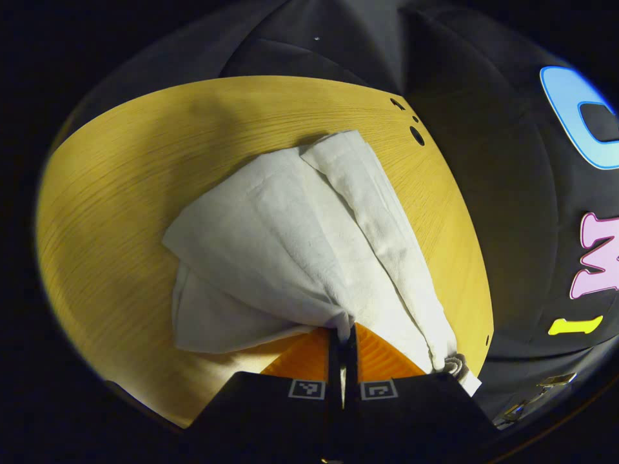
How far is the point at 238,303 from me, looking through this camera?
It's roughly 0.10 m from the lens.
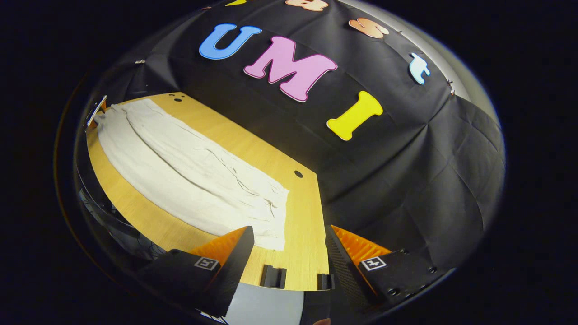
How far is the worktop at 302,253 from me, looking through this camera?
It's roughly 0.35 m from the lens.
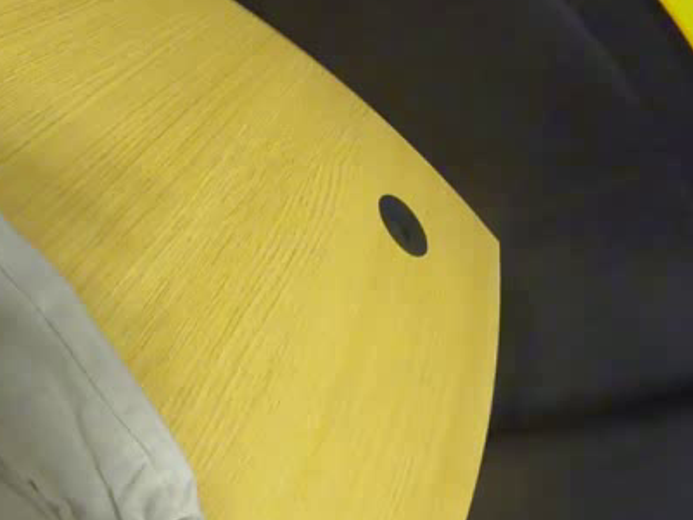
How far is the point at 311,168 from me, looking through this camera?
It's roughly 0.37 m from the lens.
